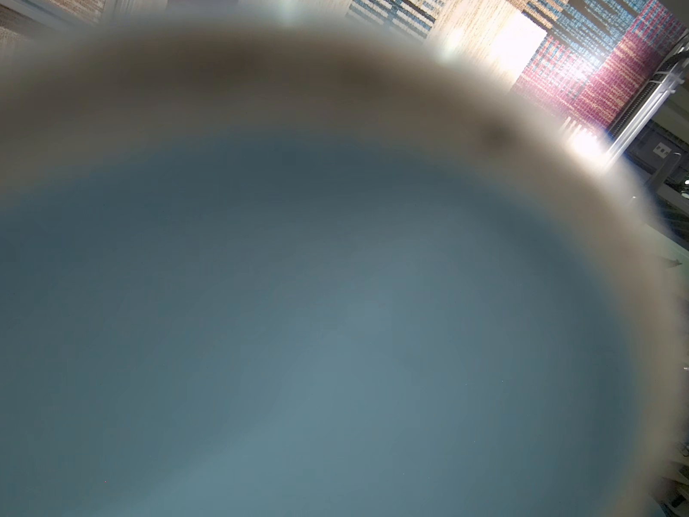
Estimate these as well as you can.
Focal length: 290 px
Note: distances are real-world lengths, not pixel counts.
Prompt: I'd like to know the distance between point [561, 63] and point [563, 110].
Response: 8.7 cm

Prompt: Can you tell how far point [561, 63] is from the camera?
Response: 63.6 cm

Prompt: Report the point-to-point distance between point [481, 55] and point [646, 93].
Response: 34.0 cm

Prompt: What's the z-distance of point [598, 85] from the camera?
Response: 65.9 cm

